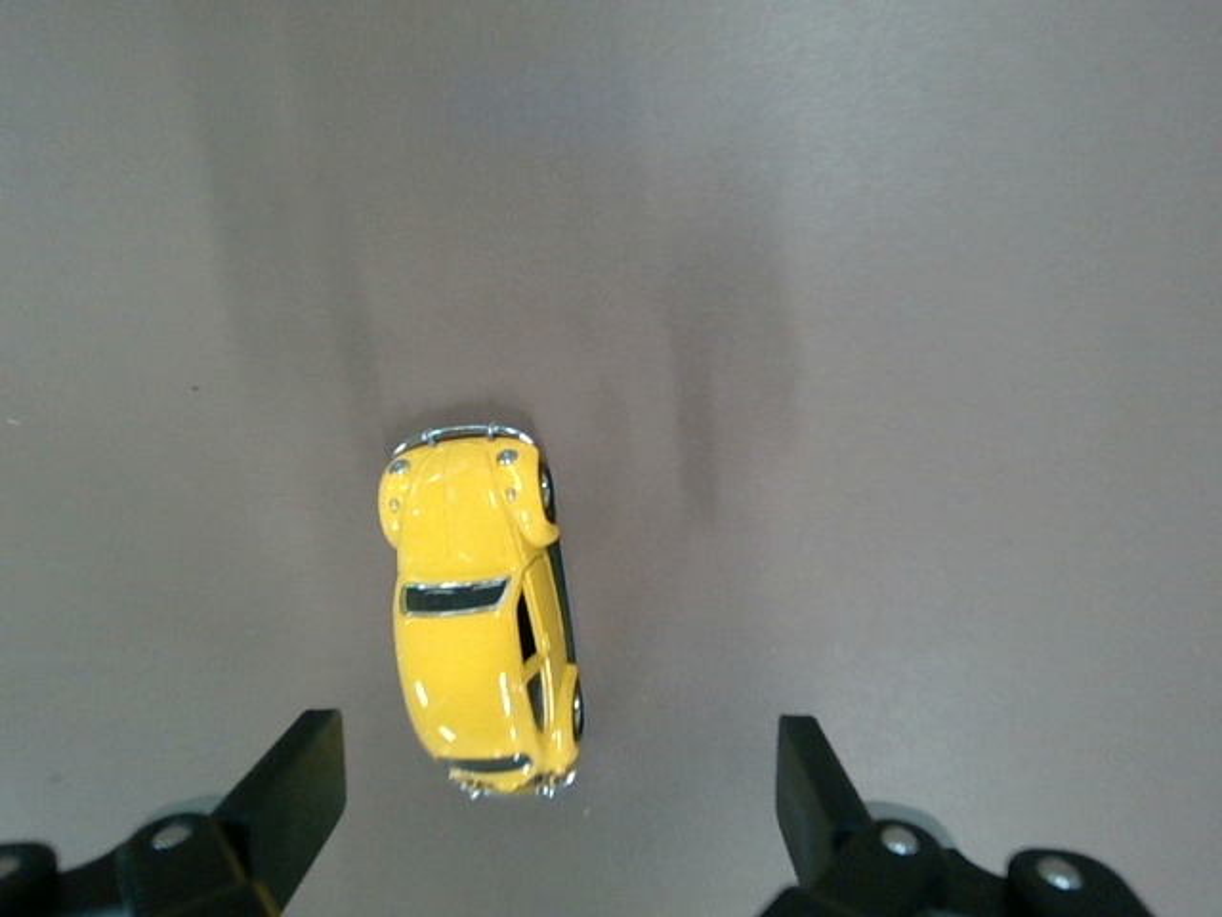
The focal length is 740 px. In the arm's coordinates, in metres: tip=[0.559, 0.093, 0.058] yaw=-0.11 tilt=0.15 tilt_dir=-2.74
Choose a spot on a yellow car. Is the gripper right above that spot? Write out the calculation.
Yellow car: at (485, 654)
Where the gripper would land: (602, 627)
Error right in the image ~ -0.025 m
Error up in the image ~ 0.006 m, after correcting for the viewing angle (in raw pixels, the point is below the landing spot)
Image right, in the arm's axes = (cos(yaw), sin(yaw)) = (cos(-0.11), sin(-0.11)) = (0.994, -0.110)
Image up, in the arm's axes = (-sin(yaw), cos(yaw)) = (0.110, 0.994)
Move = error right * image right + error up * image up = -0.025 * (0.994, -0.110) + 0.006 * (0.110, 0.994) = (-0.024, 0.009) m
Target = tip + move = (0.559, 0.093) + (-0.024, 0.009) = (0.535, 0.102) m
Length of the move = sqrt((-0.024)**2 + 0.009**2) = 0.026 m
Lined up (within 0.02 m)? 0.026 >= 0.02, so no
